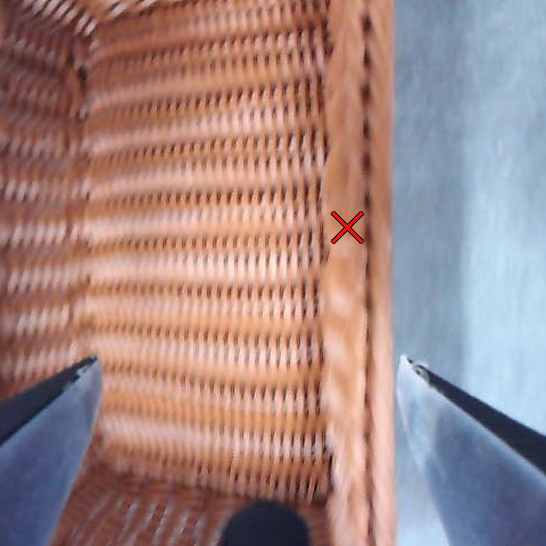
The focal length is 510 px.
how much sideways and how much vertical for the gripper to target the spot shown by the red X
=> Right by 0.030 metres, up by 0.024 metres.
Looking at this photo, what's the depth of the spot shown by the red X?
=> 0.173 metres.
